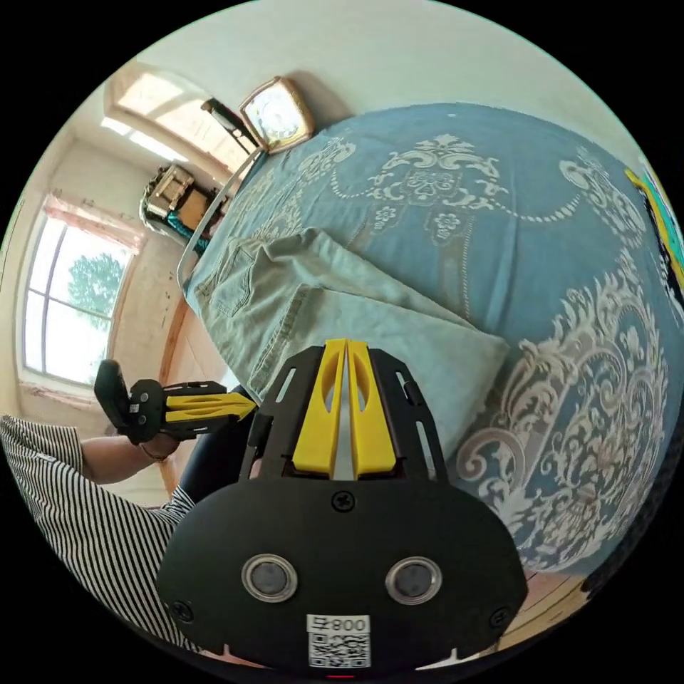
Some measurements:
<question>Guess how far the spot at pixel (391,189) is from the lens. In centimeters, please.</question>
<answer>31.3 centimetres.</answer>
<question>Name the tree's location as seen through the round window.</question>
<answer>The window is rectangular rather than round, and the tree is outside it, towards the right side of the panes.</answer>
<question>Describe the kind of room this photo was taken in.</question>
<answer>It looks like a sunlit bedroom with pale walls and a large bed.</answer>
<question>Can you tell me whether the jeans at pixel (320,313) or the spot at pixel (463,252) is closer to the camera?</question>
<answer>The spot at pixel (463,252).</answer>
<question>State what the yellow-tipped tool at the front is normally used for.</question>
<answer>It is a gripper, used for grasping and moving objects.</answer>
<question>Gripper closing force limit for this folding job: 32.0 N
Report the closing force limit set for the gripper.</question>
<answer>32.0 N</answer>
